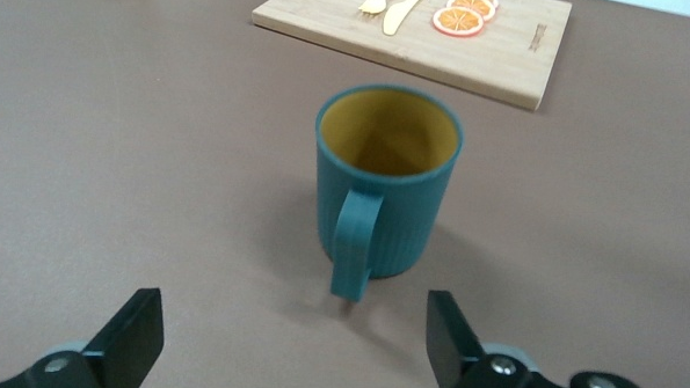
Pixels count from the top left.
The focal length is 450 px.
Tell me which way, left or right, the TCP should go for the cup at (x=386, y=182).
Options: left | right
right
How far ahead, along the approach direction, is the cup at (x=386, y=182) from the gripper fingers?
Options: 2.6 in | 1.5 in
2.6 in
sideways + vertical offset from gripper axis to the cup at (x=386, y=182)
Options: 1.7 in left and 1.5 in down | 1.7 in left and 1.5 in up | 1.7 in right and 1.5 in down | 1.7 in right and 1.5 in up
1.7 in right and 1.5 in up
